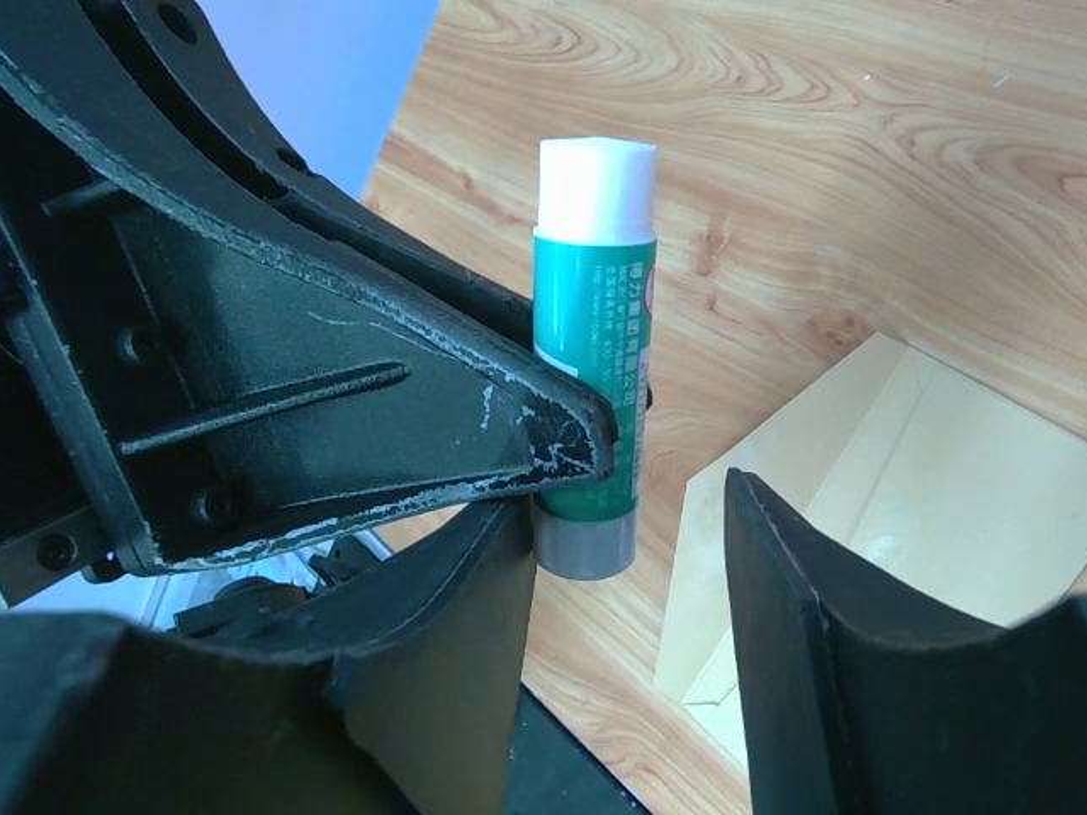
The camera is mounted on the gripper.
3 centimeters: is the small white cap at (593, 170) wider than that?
no

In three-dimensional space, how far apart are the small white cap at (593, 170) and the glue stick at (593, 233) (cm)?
0.9

